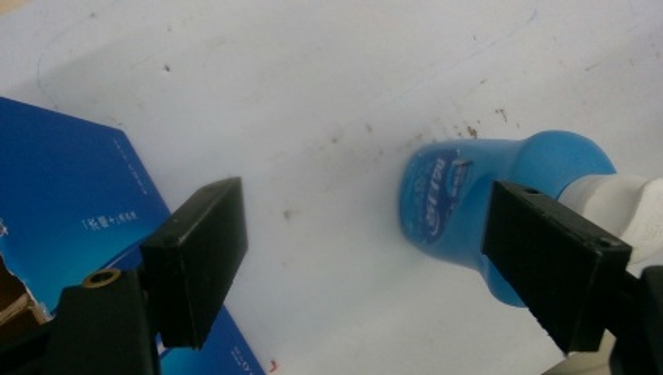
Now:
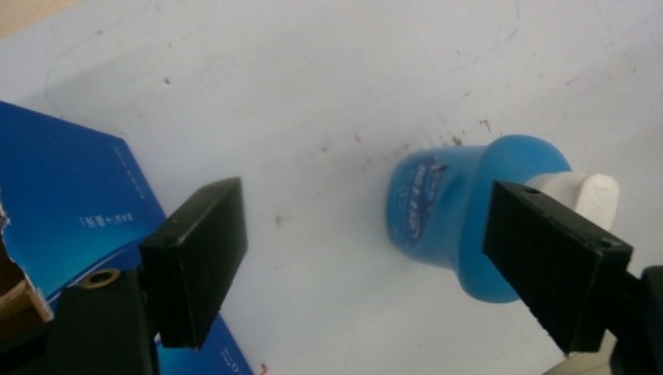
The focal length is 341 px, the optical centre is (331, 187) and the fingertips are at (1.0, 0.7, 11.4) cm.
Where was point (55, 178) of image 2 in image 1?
[53, 178]
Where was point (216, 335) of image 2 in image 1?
[224, 333]
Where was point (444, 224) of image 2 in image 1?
[470, 223]
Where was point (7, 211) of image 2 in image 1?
[3, 219]
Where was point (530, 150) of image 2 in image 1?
[573, 148]
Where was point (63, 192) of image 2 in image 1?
[62, 193]
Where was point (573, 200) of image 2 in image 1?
[630, 207]
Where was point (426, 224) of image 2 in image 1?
[447, 221]
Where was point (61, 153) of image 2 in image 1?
[58, 150]
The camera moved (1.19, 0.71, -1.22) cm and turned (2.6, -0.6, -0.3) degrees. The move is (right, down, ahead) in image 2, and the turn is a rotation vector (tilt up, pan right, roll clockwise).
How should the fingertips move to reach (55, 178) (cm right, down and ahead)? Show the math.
Match in image 1: (53, 178)
Lens distortion: small
Corrected for the turn = (53, 178) rotated by (-2.6, 0.6, 0.3) degrees = (59, 192)
Disparity in y = 192 - 178 = 14 px
Pixels from centre = 192 - 187 = 5 px
Depth = (focal length × move down - pixels from centre × move ahead) / disparity = (341 × 0.71 - 5 × (-1.22)) / 14 = (242.11 - (-6.1)) / 14 = 248.21 / 14 = 17.7 cm
Right of the camera ≈ -14.5 cm
Down from the camera ≈ -0.5 cm
From the fingertips = (right, down, depth) - fingertips = (-14.5, -0.5, 17.7) - (1.0, 0.7, 11.4) = (-15.5, -1.2, 6.3) cm
Between the fingers? no
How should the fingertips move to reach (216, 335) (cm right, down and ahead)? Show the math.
Match in image 1: (224, 333)
Lens distortion: small
Corrected for the turn = (224, 333) rotated by (-2.6, 0.6, 0.3) degrees = (225, 351)
Disparity in y = 351 - 335 = 16 px
Pixels from centre = 351 - 187 = 164 px
Depth = (focal length × move down - pixels from centre × move ahead) / disparity = (341 × 0.71 - 164 × (-1.22)) / 16 = (242.11 - (-200.08)) / 16 = 442.19 / 16 = 27.6 cm
Right of the camera = (x - centre x) × depth / focal length = (216 - 331) × 27.6 / 341 = -9.3 cm
Down from the camera = (y - centre y) × depth / focal length = (335 - 187) × 27.6 / 341 = 12.0 cm
From the fingertips = (right, down, depth) - fingertips = (-9.3, 12.0, 27.6) - (1.0, 0.7, 11.4) = (-10.3, 11.3, 16.2) cm
Between the fingers? no
